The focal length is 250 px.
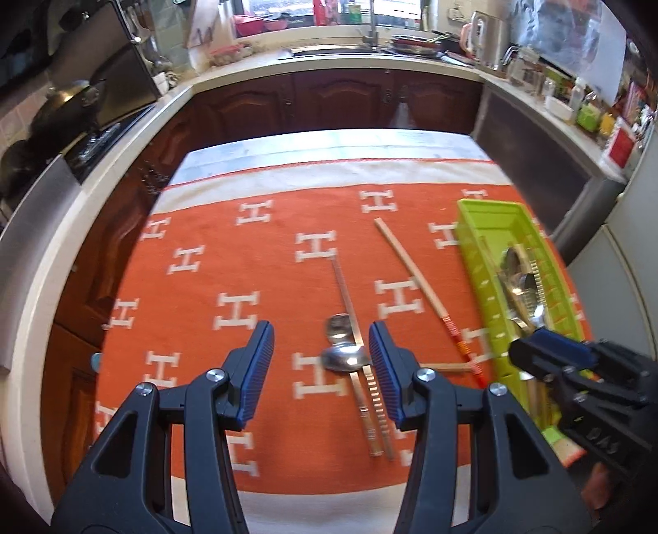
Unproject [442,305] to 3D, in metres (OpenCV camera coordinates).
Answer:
(0.130, 0.050, 0.248)

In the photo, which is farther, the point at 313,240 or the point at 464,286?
the point at 313,240

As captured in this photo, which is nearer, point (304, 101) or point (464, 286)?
point (464, 286)

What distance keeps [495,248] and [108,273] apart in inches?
25.07

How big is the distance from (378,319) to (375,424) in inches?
4.09

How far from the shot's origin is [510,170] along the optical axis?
2.210ft

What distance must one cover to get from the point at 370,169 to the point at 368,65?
579 mm

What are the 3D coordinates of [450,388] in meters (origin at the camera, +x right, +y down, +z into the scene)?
(0.041, 0.042, 0.066)

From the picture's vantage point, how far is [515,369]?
0.160 m

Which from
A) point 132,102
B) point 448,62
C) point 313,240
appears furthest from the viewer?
point 448,62

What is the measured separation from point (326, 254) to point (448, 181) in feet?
0.820

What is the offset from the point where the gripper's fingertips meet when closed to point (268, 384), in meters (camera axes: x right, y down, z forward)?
(-0.050, 0.082, 0.082)

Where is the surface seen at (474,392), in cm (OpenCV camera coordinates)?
(5.4, 4.7, 6.8)

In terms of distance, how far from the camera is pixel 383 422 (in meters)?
0.184

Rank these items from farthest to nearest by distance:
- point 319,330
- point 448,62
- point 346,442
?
point 448,62 > point 319,330 > point 346,442

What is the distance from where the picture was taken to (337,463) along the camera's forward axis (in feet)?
0.541

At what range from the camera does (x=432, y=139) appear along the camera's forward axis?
1.529 feet

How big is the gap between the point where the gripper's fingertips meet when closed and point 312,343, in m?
0.115

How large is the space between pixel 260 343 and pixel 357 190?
30.3 centimetres

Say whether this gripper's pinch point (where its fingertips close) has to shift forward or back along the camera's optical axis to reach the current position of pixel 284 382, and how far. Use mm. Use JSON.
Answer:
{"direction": "forward", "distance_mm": 82}

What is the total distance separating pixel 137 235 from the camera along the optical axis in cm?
44.6

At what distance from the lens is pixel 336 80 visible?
0.712 metres

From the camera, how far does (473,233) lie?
245mm

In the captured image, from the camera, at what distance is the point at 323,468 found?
162 millimetres

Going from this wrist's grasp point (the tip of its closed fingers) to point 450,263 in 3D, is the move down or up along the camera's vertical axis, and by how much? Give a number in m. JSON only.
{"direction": "up", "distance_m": 0.030}

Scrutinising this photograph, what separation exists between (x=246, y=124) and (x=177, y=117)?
10.99 inches

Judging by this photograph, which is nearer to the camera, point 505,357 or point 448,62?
point 505,357
